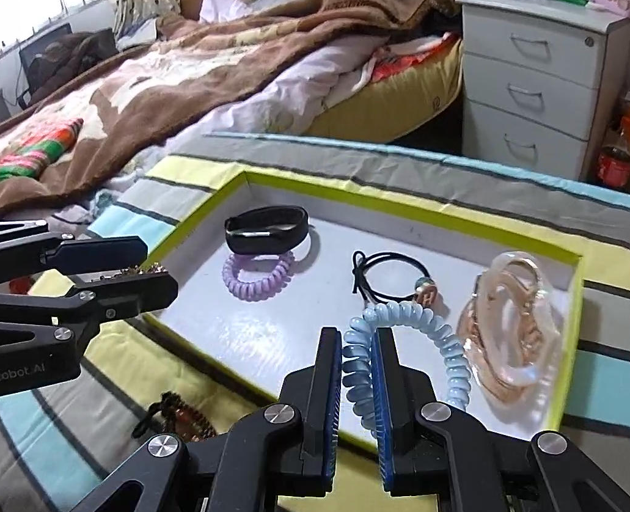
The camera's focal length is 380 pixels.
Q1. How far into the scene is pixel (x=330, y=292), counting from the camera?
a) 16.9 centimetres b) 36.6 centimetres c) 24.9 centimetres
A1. c) 24.9 centimetres

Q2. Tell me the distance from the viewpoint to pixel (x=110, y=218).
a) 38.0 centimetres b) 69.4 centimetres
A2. a) 38.0 centimetres

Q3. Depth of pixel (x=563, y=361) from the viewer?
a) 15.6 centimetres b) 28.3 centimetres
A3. a) 15.6 centimetres

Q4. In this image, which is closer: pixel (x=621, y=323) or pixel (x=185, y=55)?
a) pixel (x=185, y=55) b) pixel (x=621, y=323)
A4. b) pixel (x=621, y=323)

